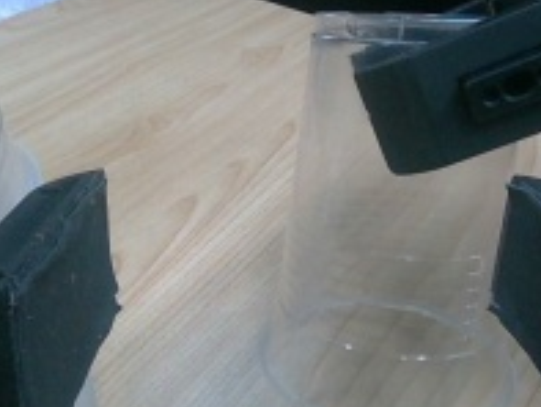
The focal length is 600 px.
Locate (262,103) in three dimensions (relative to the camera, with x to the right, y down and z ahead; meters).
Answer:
(-0.005, -0.060, 0.355)

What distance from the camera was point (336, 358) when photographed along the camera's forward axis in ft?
0.713

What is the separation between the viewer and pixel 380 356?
0.219m

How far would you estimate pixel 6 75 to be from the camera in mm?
369

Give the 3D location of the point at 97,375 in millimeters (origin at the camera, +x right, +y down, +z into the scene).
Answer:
(-61, 60, 207)

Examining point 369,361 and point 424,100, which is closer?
point 424,100

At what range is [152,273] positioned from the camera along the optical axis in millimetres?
246

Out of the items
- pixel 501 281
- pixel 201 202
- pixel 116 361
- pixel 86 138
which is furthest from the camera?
pixel 86 138

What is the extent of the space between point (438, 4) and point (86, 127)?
1.008m

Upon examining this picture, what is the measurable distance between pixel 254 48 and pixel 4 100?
0.167 meters

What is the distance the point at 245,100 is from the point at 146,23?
13.3 cm

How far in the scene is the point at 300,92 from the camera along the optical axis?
14.44 inches

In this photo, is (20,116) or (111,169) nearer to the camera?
(111,169)

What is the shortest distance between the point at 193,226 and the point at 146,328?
5.9 centimetres

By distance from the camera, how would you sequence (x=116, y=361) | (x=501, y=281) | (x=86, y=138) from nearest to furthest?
(x=501, y=281), (x=116, y=361), (x=86, y=138)

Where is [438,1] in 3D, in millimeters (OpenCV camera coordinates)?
(327, -395, 1169)

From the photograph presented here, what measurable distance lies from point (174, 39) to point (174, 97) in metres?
0.080

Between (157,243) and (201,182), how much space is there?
0.047 m

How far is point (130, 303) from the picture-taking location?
0.762ft

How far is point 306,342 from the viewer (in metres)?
0.222

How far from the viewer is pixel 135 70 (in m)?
0.382

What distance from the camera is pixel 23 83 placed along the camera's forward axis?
0.362 meters

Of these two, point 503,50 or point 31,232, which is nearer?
point 31,232
